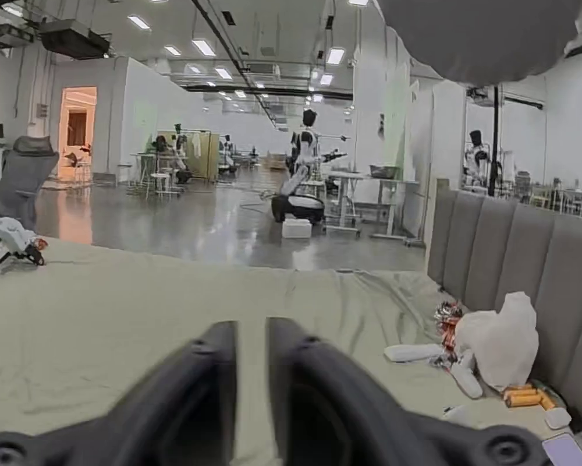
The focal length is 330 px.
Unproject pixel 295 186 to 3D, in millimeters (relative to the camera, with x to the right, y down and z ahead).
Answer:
(61, -620, 4376)

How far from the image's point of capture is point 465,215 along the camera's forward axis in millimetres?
982

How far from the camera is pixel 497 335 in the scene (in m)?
0.567

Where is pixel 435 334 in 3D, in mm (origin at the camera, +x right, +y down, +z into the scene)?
(378, 274, 804)

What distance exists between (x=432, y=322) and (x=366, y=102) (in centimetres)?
558.9

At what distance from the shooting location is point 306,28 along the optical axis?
688.7 centimetres

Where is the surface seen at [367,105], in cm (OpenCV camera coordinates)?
(145.5, -230.6, 570.1)

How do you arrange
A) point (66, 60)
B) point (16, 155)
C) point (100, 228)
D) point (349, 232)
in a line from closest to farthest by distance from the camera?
point (16, 155) → point (100, 228) → point (349, 232) → point (66, 60)

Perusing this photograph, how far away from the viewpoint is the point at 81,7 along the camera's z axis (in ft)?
17.243

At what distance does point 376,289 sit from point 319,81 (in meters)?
6.870

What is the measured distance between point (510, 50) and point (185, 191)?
617.8 cm

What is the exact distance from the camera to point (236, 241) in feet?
11.428

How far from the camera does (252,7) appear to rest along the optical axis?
21.690ft

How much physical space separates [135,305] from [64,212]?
156.30 inches

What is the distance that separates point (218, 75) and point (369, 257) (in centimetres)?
615.1

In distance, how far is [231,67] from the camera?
7.143 m

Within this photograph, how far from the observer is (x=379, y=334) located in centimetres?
81.9

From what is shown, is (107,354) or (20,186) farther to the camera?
(20,186)

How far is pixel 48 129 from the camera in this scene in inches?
234.23

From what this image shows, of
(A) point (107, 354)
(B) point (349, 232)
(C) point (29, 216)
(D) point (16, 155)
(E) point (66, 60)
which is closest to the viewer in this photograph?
(A) point (107, 354)

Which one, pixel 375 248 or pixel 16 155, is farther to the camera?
pixel 375 248

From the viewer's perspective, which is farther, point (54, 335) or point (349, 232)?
point (349, 232)

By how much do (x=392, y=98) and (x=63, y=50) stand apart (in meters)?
6.917
